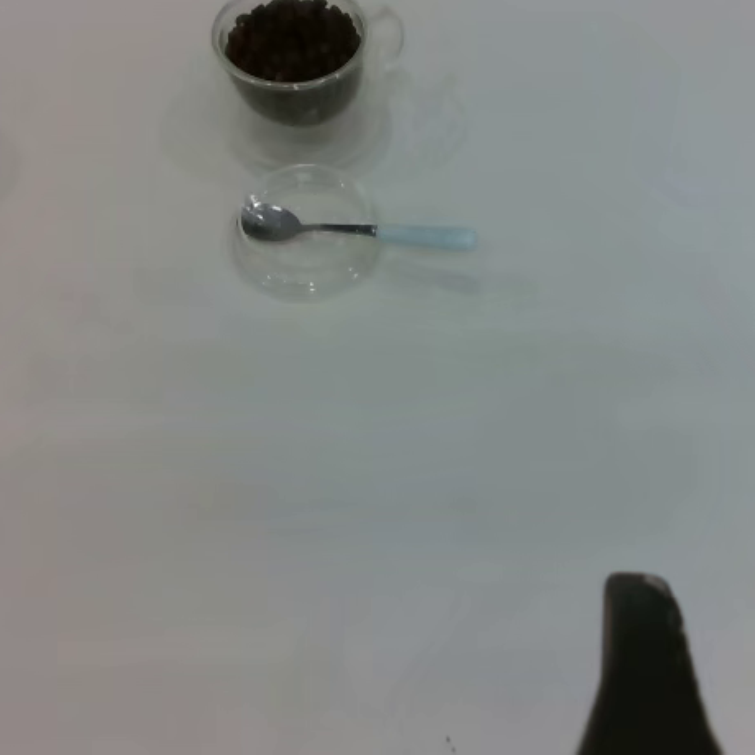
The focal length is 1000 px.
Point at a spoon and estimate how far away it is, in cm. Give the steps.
Pixel: (268, 222)
Endpoints: (242, 219), (472, 247)
Size in pixels = √((472 - 242)² + (247 - 219)²) = 232 px
Physical size ≈ 13.2 cm
Distance from the camera = focal length × physical size / size in pixels = 1000 × 13.2 / 232 = 56.9 cm
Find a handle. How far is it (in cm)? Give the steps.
Pixel: (457, 238)
Endpoints: (376, 236), (474, 239)
Size in pixels = √((474 - 376)² + (239 - 236)²) = 98 px
Physical size ≈ 5.7 cm
Distance from the camera = focal length × physical size / size in pixels = 1000 × 5.7 / 98 = 58.2 cm
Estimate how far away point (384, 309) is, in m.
0.549
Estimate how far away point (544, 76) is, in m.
0.644
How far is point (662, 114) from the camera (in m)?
0.630
